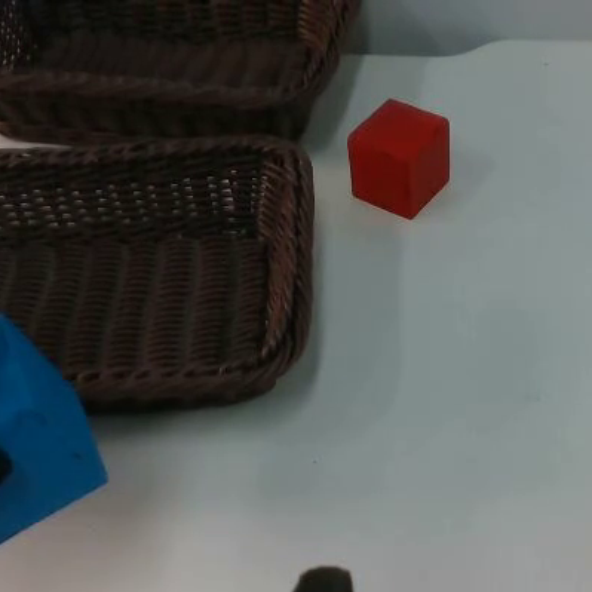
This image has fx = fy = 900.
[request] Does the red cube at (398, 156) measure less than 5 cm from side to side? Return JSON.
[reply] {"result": false}
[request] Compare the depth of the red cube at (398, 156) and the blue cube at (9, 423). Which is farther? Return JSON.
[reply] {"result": "red cube"}
